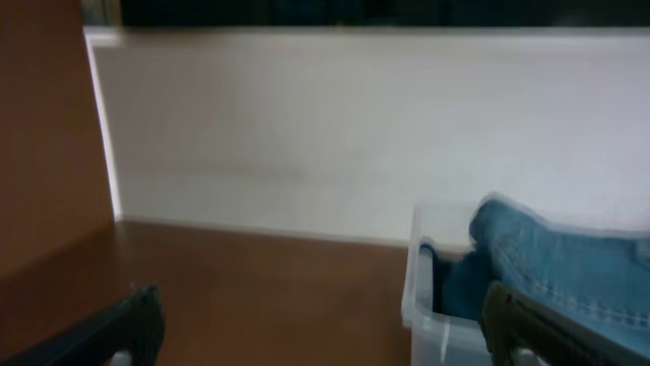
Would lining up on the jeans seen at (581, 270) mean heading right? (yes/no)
Yes.
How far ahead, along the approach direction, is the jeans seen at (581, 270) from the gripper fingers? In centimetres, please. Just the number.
17.0
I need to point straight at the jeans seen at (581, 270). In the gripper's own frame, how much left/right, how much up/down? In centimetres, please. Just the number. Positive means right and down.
(24.1, 13.7)
